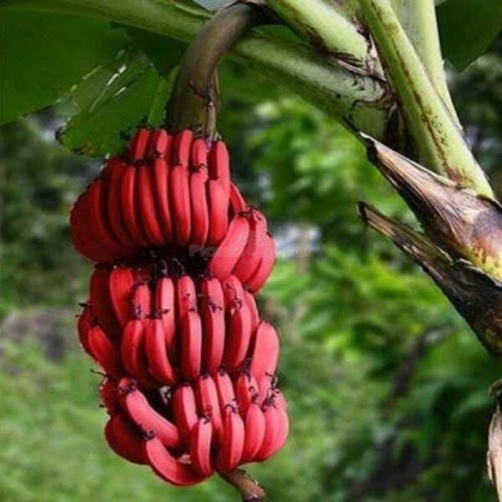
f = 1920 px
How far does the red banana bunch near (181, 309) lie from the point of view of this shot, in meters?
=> Depth: 3.147 m.
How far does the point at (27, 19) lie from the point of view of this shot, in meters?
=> Depth: 4.020 m.
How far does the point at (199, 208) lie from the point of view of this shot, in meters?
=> Depth: 3.186 m.
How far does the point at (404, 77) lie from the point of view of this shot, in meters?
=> Depth: 3.270 m.
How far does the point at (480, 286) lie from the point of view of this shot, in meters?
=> Depth: 3.160 m.
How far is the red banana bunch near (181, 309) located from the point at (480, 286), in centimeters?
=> 49.4 cm
